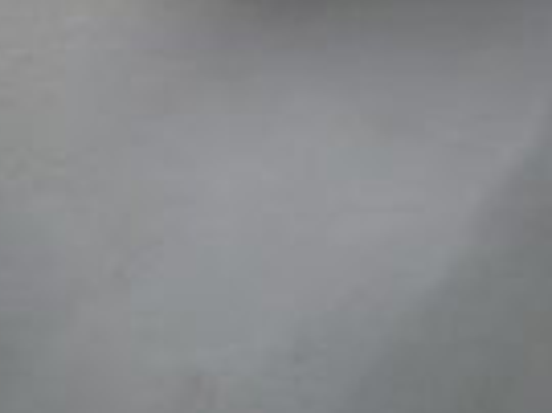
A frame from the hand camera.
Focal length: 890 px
From the viewpoint of this photo, the point at (38, 325) is 3.8 in away.
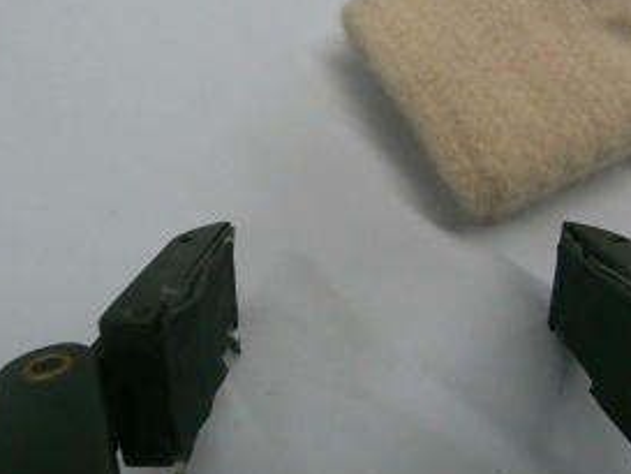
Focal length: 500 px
From the viewpoint of this photo, the point at (470, 359) is 4.0 in away.
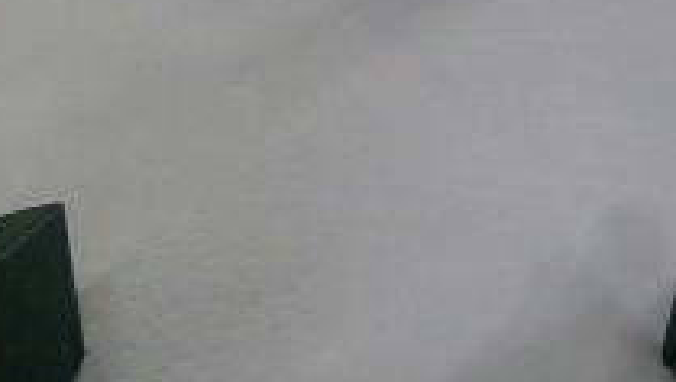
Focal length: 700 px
From the viewpoint of this photo, the point at (444, 364) is 3.9 in away.
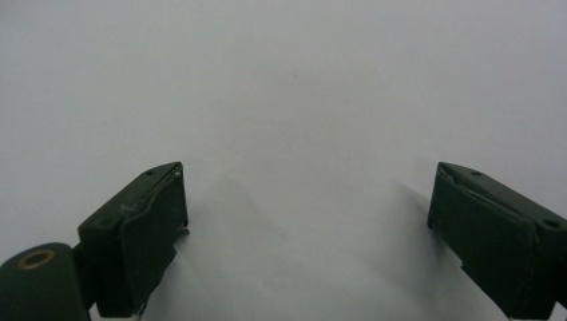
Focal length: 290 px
From the viewpoint of this photo, the point at (266, 238) is 3.9 in away.
